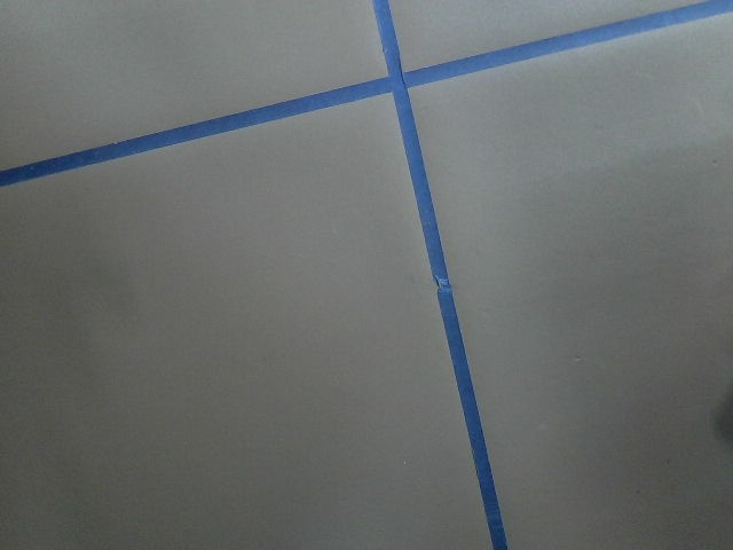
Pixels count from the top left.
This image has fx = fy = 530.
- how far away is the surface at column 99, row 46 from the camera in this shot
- Around 345 mm.
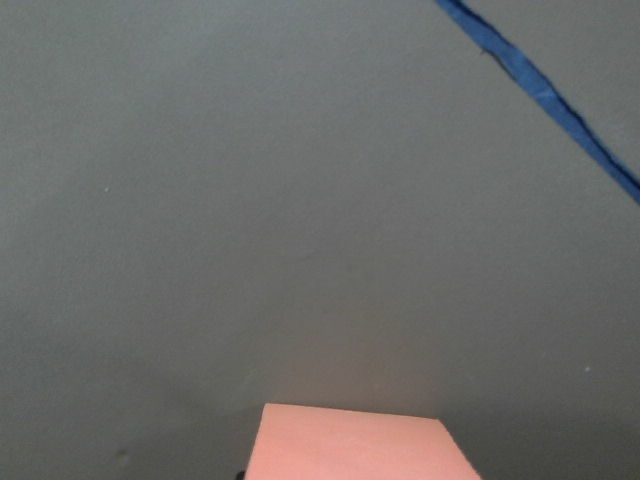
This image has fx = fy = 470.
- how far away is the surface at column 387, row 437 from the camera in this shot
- Around 146 mm.
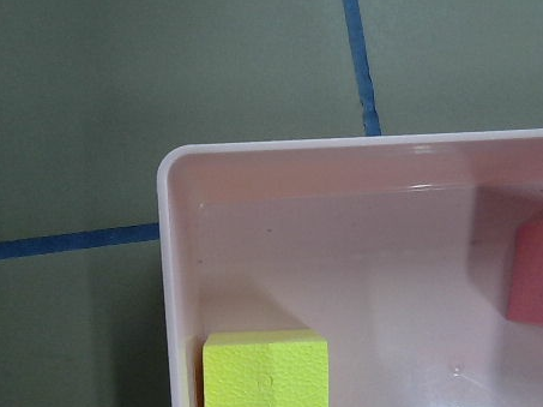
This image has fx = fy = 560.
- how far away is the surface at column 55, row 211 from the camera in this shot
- Around 331 mm.
